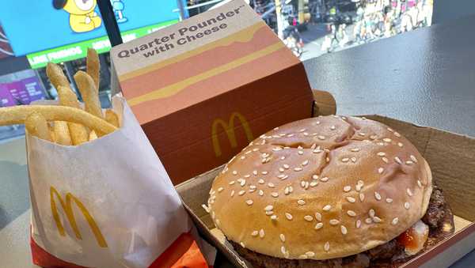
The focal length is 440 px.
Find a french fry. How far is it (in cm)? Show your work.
Location: (73, 126)
Edges: (62, 86), (81, 143)
Span in the image = √((81 - 62)² + (143 - 86)²) = 60 px
Physical span ≈ 2.9 cm
Depth = focal length · physical span / span in the image = 440 · 2.9 / 60 = 21.3 cm
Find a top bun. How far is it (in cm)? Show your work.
Location: (321, 189)
Edges: (208, 205), (430, 173)
Span in the image = √((430 - 208)² + (205 - 173)²) = 224 px
Physical span ≈ 11.1 cm
Depth = focal length · physical span / span in the image = 440 · 11.1 / 224 = 21.8 cm
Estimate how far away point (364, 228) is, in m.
0.197
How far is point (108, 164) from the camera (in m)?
0.196
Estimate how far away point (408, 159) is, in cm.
22.2
